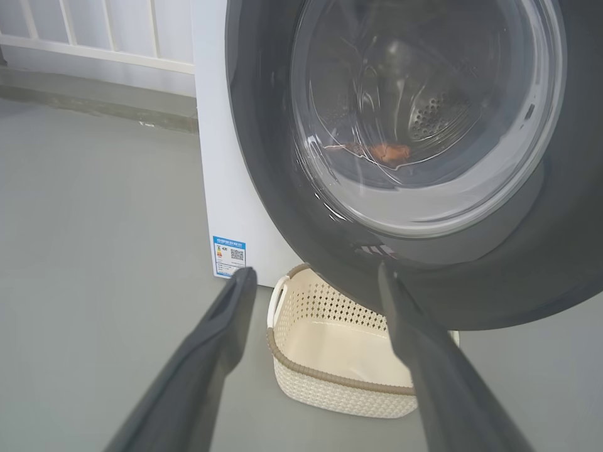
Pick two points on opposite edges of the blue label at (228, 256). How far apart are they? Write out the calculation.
Real size ≈ 6.6 cm
Opposite edges: (213, 256), (245, 256)
Apparent size = 245 - 213 = 32 px
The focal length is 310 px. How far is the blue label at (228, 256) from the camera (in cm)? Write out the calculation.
Distance = focal length × real size / apparent size = 310 × 6.6 / 32 = 63.9 cm
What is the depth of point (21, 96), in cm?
114.7
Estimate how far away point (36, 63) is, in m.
1.23
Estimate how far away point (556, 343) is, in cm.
65.5
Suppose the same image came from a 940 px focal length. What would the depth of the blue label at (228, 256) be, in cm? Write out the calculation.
Distance = focal length × real size / apparent size = 940 × 6.6 / 32 = 193.9 cm
